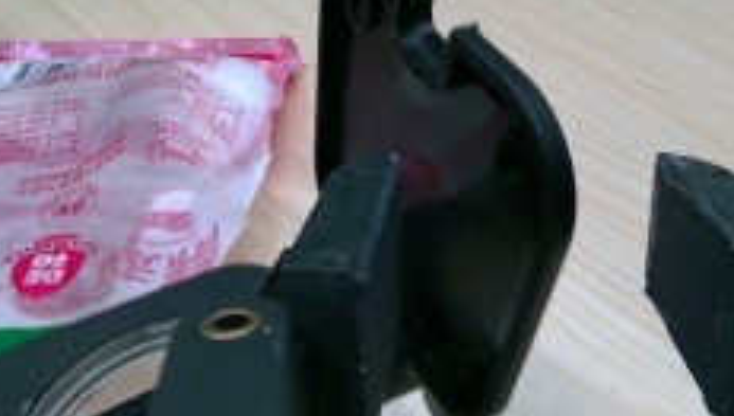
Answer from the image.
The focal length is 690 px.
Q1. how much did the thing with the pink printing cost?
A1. can't tell from the photo

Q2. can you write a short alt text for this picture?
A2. a black plastic piece with a rounded edge stands near a gripper and a pink and white plastic package on a light wood surface.

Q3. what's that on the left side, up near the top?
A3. a pink and white plastic package

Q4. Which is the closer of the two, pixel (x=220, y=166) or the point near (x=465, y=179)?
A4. point near (x=465, y=179)

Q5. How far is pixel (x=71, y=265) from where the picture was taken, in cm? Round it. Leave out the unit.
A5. 22

